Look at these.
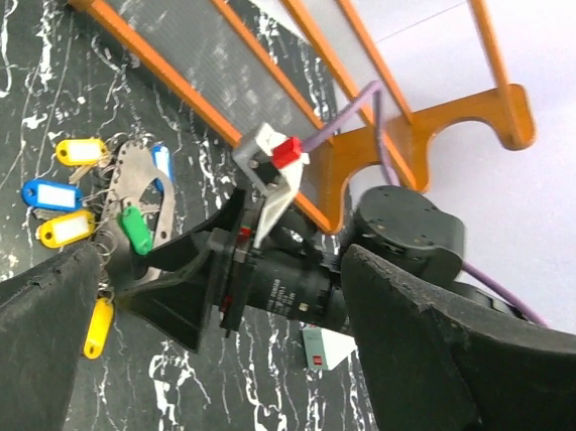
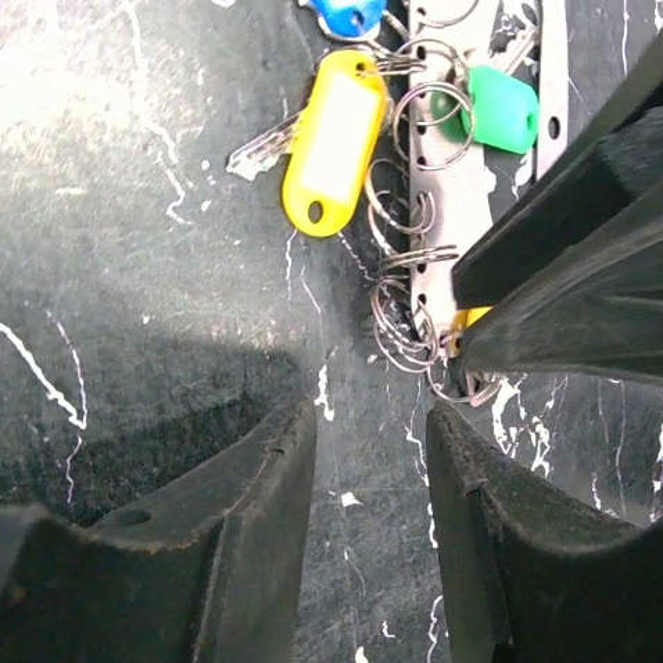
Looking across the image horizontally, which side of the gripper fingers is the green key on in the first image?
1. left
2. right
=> 1
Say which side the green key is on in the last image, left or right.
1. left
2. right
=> 2
